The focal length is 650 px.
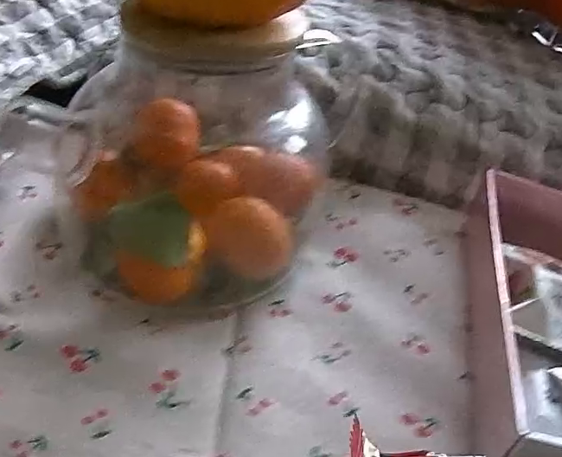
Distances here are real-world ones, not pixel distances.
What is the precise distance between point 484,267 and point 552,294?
3.6 cm

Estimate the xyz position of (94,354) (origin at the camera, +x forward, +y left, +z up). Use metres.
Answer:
(0.266, 0.081, -0.050)

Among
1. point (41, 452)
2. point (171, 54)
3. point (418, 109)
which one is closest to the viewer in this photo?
point (41, 452)

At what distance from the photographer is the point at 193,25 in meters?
0.250

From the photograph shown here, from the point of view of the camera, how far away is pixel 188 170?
278 millimetres

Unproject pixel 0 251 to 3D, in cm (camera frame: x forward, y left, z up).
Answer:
(29.9, 14.0, -0.6)

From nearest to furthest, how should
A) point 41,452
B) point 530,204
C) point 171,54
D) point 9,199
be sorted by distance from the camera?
1. point 41,452
2. point 171,54
3. point 9,199
4. point 530,204

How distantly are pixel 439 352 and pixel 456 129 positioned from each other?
0.159 meters

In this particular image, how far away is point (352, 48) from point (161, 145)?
0.183 metres

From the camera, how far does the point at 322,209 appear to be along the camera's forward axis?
37.1 cm

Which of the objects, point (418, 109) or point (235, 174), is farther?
point (418, 109)

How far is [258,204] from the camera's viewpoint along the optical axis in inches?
11.99

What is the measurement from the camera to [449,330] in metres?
0.307

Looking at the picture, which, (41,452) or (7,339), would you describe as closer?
(41,452)

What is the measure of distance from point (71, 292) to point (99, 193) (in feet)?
0.171

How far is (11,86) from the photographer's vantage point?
33.5cm

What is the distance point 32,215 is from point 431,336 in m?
0.214

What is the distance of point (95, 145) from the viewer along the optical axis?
10.30 inches

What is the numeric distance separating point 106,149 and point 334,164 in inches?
6.74

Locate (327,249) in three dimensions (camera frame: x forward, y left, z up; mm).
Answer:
(347, -25, -11)

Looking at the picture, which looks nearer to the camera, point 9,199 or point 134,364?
point 134,364

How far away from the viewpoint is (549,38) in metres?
0.532

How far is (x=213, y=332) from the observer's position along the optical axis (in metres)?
0.287
